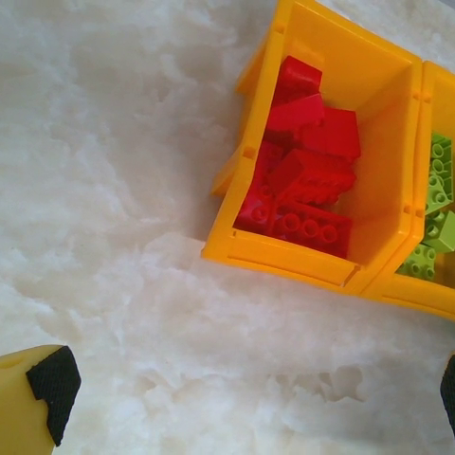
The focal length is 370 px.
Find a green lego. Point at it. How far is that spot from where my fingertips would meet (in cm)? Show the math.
Where the fingertips would meet: at (258, 366), depth ~ 9.4 cm
Green lego: at (444, 227), depth ~ 31.5 cm
Ahead = object depth - fingertip depth = 31.5 - 9.4 = 22.1 cm
Right of the fingertips ~ 15.9 cm
Down from the fingertips ~ -3.7 cm
Total distance = sqrt(ahead**2 + right**2 + down**2) = sqrt(22.1**2 + 15.9**2 + (-3.7)**2) = 27.5 cm
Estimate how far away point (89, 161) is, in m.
0.253
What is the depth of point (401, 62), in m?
0.271
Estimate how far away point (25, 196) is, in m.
0.235
